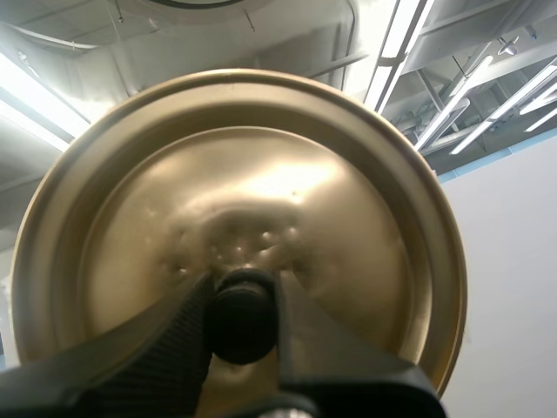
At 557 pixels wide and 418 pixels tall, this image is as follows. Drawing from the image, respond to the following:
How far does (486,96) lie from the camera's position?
16.172 ft

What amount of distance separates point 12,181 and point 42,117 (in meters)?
0.89

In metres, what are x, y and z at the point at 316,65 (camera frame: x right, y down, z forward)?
(0.205, -0.922, 2.185)

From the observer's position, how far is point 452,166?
532.1 centimetres

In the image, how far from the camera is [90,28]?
2045 mm

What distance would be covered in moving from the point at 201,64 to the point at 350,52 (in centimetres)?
95.6

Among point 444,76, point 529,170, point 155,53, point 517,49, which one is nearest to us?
point 529,170

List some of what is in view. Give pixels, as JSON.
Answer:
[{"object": "gold lid", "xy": [288, 192]}]

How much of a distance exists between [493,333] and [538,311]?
0.236ft

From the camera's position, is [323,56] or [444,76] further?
[444,76]

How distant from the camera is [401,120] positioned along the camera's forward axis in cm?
510.6

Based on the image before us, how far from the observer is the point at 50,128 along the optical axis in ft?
5.38

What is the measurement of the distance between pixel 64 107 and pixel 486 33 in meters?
2.83

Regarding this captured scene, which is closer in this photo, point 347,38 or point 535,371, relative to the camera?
point 535,371

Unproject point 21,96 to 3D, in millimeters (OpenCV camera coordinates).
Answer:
(-1118, -476, 1423)

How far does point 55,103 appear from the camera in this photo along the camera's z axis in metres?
1.53

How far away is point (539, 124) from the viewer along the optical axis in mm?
5134

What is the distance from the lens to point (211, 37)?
1773 millimetres
